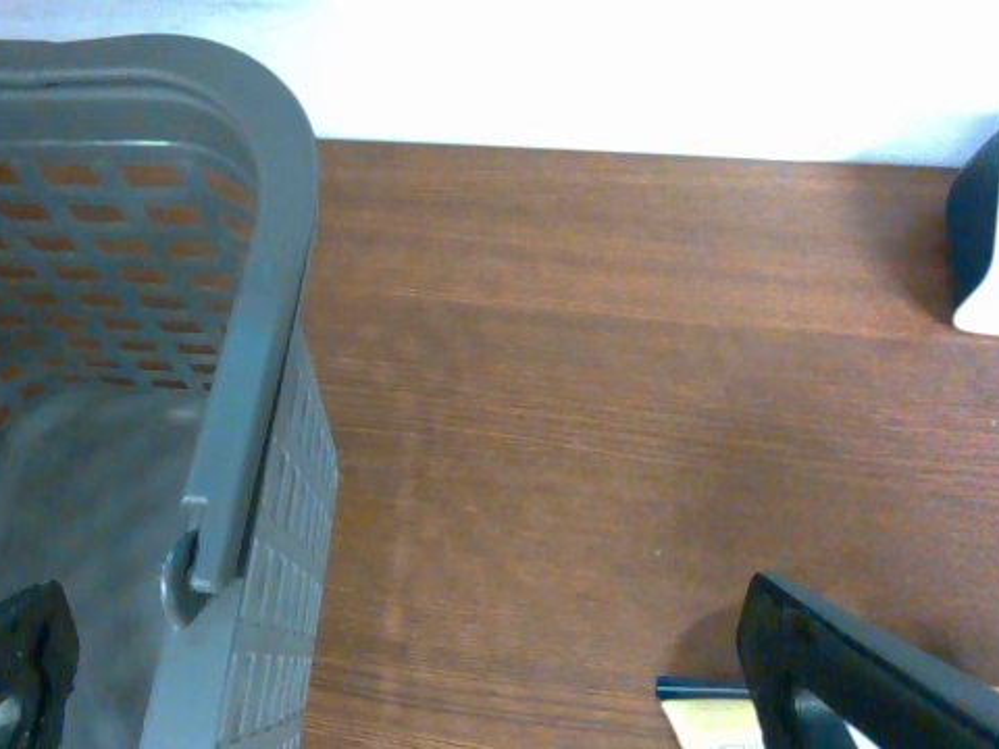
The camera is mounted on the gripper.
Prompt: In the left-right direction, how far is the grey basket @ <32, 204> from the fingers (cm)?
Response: 18.7cm left

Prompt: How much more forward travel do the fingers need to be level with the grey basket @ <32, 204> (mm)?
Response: 263mm

